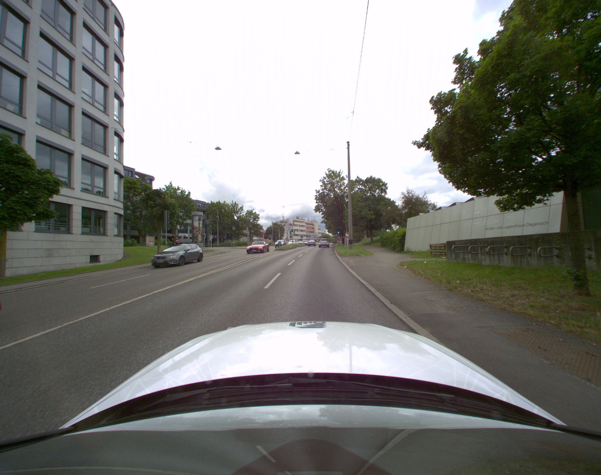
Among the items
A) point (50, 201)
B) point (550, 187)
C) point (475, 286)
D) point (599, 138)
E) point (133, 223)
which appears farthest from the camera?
point (133, 223)

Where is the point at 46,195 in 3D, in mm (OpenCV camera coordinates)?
(-12302, -1900, 10716)

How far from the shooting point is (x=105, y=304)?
5.35 metres

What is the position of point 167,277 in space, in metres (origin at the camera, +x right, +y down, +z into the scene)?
(-5.75, 1.70, 9.38)

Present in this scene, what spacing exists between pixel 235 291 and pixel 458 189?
6798 mm

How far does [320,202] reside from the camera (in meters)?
36.2

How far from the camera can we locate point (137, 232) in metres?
42.9

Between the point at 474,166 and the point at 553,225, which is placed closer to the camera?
the point at 474,166

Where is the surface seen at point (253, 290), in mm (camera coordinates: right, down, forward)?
(-1491, 1554, 6581)

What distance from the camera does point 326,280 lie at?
318 inches

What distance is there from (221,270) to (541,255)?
1224cm

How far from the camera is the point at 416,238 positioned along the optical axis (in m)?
19.2

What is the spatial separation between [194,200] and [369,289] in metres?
66.8

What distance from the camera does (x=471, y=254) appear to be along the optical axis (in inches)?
372

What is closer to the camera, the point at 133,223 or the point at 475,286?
the point at 475,286

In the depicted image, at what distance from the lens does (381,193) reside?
134 ft

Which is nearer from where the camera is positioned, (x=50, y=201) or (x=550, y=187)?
(x=550, y=187)

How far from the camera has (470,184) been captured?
594cm

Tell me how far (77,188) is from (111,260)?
19.4 ft

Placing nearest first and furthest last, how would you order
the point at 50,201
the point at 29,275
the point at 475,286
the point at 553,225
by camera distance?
the point at 29,275, the point at 475,286, the point at 553,225, the point at 50,201

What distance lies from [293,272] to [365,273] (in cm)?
309

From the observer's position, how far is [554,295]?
184 inches

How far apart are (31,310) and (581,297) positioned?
35.1 ft
